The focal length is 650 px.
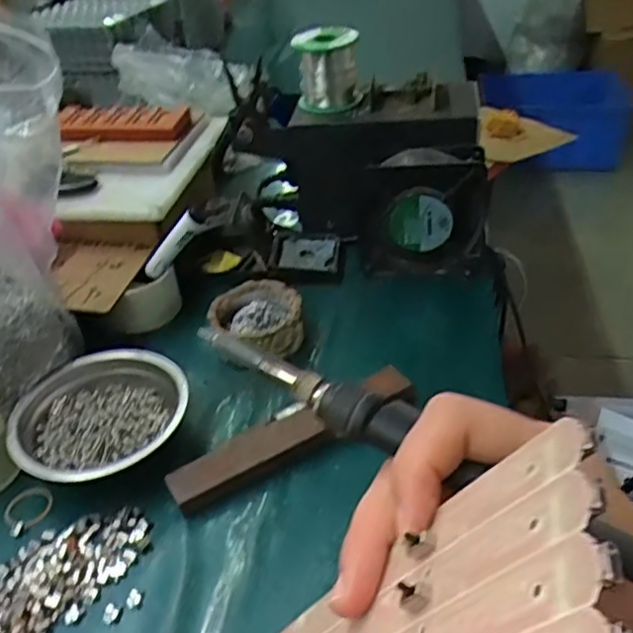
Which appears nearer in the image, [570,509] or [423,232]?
[570,509]

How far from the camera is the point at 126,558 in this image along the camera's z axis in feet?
1.38

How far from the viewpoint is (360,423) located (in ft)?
0.73

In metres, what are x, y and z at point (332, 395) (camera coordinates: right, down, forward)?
(0.006, 0.028, 0.230)

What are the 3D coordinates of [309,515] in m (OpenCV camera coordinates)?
(-0.005, 0.132, 0.428)

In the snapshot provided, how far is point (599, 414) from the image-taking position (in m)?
0.97

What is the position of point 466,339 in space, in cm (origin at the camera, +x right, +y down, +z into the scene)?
(15.6, 2.4, 67.2)

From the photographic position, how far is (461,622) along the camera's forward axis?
0.513 feet

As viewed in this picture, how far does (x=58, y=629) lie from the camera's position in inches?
15.30

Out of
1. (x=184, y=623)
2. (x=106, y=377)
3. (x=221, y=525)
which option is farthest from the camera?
(x=106, y=377)

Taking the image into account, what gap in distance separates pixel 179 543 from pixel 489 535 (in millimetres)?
313

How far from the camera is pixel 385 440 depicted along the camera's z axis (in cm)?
22.3

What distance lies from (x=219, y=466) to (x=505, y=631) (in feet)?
1.08

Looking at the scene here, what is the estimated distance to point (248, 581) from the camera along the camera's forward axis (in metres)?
0.41

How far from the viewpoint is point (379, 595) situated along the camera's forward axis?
0.20 meters

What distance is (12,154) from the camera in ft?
1.53

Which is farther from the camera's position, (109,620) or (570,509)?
(109,620)

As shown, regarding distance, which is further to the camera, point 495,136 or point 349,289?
point 495,136

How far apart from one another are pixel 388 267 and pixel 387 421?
0.47 meters

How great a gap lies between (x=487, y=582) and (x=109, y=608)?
311 mm

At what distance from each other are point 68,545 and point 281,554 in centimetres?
14.4

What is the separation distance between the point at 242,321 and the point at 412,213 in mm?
200

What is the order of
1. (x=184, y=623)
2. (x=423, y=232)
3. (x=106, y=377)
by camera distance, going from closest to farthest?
(x=184, y=623)
(x=106, y=377)
(x=423, y=232)
